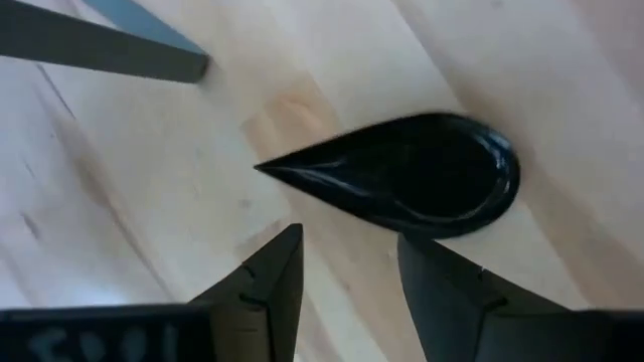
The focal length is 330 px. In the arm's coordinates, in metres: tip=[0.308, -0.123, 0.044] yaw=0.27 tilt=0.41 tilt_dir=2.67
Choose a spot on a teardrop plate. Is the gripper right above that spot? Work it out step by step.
Teardrop plate: pixel (409, 176)
Where the gripper would land: (371, 223)
Error right in the picture ≈ 0.015 m
Error up in the picture ≈ 0.020 m
Picture right, in the arm's axes = (cos(yaw), sin(yaw)) = (cos(0.27), sin(0.27)) = (0.964, 0.267)
Picture up, in the arm's axes = (-sin(yaw), cos(yaw)) = (-0.267, 0.964)
Move = error right × picture right + error up × picture up = 0.015 × (0.964, 0.267) + 0.020 × (-0.267, 0.964) = (0.009, 0.023) m
Target = tip + move = (0.308, -0.123) + (0.009, 0.023) = (0.317, -0.100) m
Distance to move = √(0.009² + 0.023²) = 0.025 m
Lined up (within 0.02 m)? 0.025 ≥ 0.02, so no
